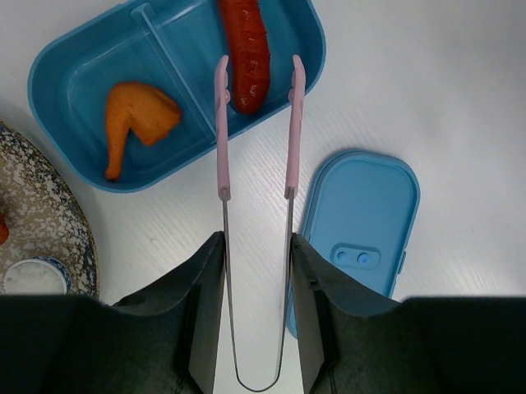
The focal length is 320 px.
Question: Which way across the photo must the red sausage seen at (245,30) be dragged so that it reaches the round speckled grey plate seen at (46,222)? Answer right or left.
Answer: Left

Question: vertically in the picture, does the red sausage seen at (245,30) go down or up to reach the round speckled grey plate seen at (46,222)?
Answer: Down

